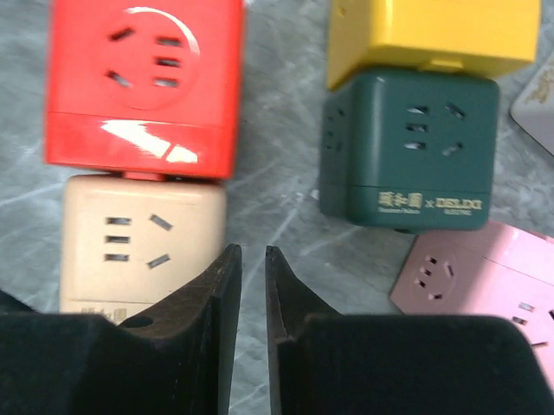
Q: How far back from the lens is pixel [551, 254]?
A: 0.15 meters
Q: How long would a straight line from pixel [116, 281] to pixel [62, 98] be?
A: 0.06 meters
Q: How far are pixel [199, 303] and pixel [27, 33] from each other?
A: 0.16 meters
